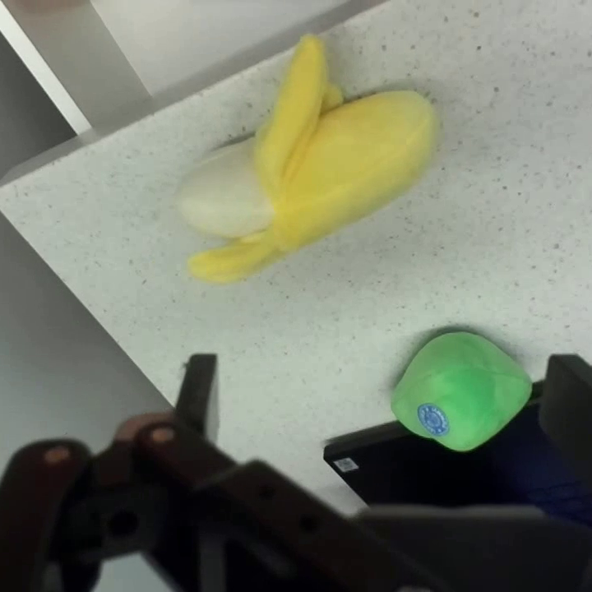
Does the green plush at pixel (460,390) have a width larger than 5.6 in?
No
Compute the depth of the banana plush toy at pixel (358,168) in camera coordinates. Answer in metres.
0.254 m
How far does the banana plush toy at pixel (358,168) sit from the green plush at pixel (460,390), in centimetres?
15.1 cm
